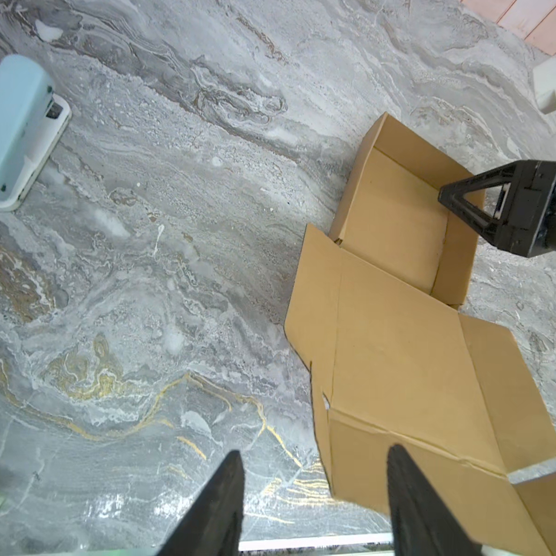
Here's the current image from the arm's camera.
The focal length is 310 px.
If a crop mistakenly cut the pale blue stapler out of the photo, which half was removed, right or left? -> Left.
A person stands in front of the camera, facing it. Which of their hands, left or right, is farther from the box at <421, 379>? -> Right.
